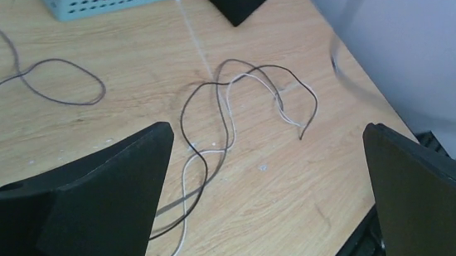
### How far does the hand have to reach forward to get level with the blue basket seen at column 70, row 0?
27.4 cm

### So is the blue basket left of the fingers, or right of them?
left

